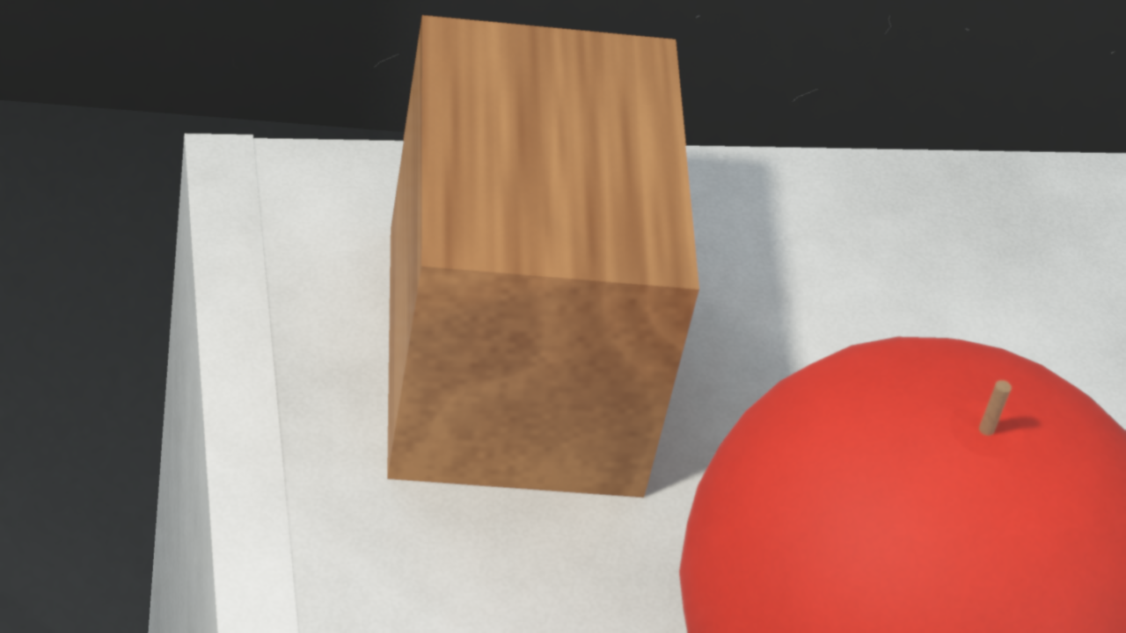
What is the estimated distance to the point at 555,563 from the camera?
0.51 meters

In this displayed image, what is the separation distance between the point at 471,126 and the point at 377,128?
41.4 cm

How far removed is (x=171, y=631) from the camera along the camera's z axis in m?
0.60

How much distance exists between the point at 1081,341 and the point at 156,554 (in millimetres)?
229

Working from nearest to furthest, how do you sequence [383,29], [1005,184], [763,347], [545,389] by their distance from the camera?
[545,389]
[763,347]
[1005,184]
[383,29]

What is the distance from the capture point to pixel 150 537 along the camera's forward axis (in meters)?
0.78

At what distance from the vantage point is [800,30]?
35.04 inches

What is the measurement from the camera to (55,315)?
2.733 feet

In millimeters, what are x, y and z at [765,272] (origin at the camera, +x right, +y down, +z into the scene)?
(42, -9, 568)

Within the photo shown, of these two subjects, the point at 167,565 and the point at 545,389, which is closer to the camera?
the point at 545,389

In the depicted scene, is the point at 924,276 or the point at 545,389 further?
the point at 924,276

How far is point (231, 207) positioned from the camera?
1.829ft

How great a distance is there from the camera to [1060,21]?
2.929 ft

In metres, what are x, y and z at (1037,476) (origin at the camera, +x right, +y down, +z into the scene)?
(0.075, 0.025, 0.435)

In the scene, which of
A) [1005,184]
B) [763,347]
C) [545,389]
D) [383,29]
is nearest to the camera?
[545,389]

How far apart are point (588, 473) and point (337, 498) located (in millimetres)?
47

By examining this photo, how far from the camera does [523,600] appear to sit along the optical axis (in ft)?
1.64

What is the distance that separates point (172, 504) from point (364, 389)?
9.0cm

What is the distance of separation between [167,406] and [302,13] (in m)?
0.28

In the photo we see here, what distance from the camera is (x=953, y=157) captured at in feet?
1.98

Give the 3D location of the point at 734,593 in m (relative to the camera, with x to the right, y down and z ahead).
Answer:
(0.027, 0.044, 0.443)

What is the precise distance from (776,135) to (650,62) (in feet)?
1.33
